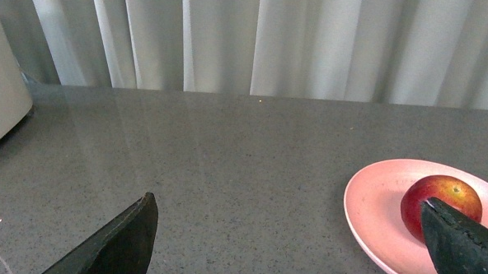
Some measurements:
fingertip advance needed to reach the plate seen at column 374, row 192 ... 27.7cm
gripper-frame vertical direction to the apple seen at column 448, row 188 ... down
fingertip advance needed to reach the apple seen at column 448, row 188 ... 20.5cm
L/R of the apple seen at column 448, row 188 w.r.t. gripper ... right
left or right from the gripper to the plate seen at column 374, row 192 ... right
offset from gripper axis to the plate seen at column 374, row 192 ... 15.6cm right and 22.3cm down
